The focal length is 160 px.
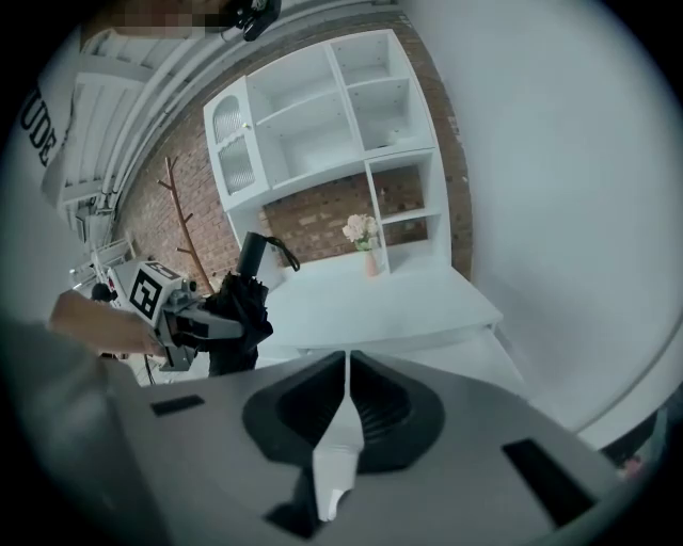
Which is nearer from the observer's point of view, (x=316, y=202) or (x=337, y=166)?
(x=337, y=166)

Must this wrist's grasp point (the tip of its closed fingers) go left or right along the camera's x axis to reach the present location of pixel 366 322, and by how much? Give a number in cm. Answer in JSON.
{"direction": "right", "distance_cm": 7.2}

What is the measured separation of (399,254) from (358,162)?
533 mm

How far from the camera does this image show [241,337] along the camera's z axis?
187 mm

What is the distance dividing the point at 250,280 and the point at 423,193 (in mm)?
882

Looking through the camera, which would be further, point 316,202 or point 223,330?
point 316,202

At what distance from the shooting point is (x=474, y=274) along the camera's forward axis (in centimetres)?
94.2

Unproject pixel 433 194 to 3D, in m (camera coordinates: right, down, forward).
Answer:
(0.392, -0.357, 0.625)

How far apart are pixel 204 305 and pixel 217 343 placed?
7.3 cm

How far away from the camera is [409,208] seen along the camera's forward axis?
873 millimetres

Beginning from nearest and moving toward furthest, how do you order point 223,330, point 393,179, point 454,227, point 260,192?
1. point 223,330
2. point 260,192
3. point 393,179
4. point 454,227

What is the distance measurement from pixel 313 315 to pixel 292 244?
2.048 ft

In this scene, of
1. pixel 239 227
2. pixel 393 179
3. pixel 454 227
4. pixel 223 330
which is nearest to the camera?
pixel 223 330

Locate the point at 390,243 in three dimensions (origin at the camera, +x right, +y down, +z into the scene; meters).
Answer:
(0.274, -0.191, 0.975)

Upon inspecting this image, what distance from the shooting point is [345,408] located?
332 mm

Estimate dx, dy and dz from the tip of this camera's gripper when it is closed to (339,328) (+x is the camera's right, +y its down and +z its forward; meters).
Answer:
(-0.014, 0.125, 0.397)

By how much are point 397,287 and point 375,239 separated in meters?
0.248

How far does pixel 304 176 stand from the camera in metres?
0.585

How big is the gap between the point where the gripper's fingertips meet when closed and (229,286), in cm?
18.7

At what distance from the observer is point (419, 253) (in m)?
0.842

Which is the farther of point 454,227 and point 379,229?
point 454,227

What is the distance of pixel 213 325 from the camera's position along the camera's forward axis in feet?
0.556

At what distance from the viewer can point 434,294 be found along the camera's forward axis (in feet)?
1.740

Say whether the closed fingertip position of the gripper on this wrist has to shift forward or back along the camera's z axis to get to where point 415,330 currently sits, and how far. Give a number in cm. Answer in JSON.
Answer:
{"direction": "forward", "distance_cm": 31.3}

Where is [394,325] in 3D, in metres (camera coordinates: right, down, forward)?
(0.144, 0.155, 0.458)

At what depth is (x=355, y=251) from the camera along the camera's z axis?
1024 millimetres

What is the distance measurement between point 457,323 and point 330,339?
37.4 centimetres
